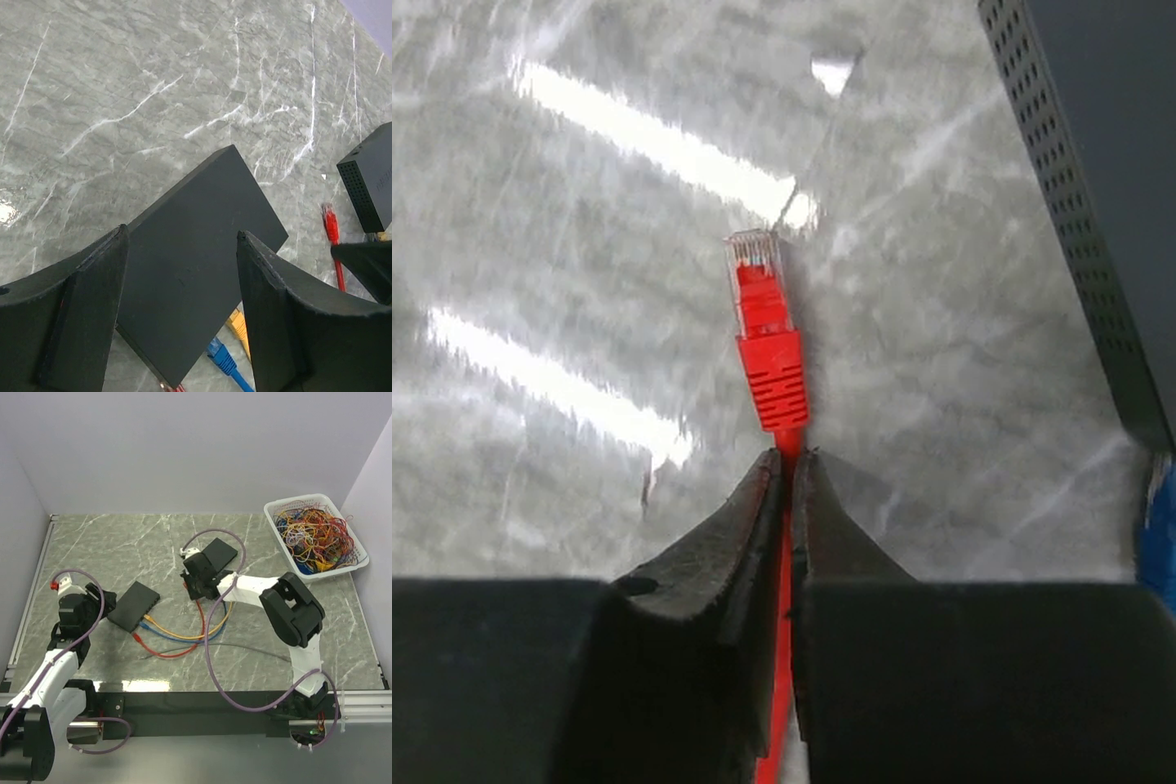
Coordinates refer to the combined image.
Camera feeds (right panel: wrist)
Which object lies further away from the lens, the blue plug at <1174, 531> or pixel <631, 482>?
pixel <631, 482>
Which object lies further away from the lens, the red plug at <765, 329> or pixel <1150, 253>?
the red plug at <765, 329>
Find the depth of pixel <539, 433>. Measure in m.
Looks like 0.158 m.
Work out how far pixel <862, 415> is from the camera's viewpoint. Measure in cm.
14.9 cm.
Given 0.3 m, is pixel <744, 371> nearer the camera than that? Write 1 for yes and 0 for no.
1
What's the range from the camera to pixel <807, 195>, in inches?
It's 5.6 in away.
